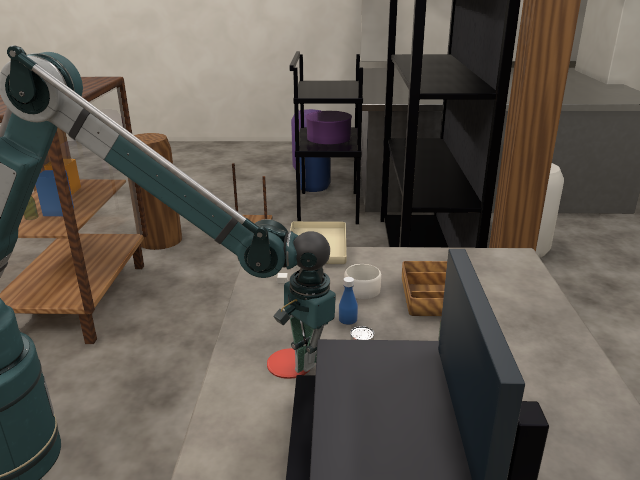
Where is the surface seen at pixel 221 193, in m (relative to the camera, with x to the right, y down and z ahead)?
(-0.888, -0.419, 5.098)

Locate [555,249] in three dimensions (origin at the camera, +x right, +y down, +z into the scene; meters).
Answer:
(1.689, 0.068, 4.056)

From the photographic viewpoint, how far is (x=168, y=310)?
3369 mm

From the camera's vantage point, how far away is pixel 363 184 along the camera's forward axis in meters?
4.965

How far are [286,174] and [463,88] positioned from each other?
289.8 centimetres

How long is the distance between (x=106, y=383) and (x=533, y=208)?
7.305 feet

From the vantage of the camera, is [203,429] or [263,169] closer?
[203,429]

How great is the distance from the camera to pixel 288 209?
475.3 centimetres

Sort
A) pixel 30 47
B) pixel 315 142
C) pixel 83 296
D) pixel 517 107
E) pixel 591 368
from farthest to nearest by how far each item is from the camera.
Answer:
pixel 30 47 > pixel 315 142 > pixel 83 296 > pixel 517 107 > pixel 591 368

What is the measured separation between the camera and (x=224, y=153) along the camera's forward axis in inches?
243.57

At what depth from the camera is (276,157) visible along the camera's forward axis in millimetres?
6046

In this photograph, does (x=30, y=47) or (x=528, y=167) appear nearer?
(x=528, y=167)

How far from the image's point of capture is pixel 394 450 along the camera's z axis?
871mm

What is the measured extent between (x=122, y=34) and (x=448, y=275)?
6097mm

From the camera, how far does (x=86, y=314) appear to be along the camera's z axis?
298.6 cm

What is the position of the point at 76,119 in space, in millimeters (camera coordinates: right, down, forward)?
(-472, -234, 1097)

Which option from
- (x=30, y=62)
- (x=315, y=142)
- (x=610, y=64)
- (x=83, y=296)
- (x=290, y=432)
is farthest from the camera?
(x=610, y=64)

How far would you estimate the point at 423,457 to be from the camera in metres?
0.858

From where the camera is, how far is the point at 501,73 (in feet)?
8.769

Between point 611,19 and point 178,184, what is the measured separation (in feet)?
16.226

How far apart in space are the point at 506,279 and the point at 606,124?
3.172 meters

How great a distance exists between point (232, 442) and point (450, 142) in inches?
124.35

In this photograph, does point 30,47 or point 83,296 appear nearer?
point 83,296
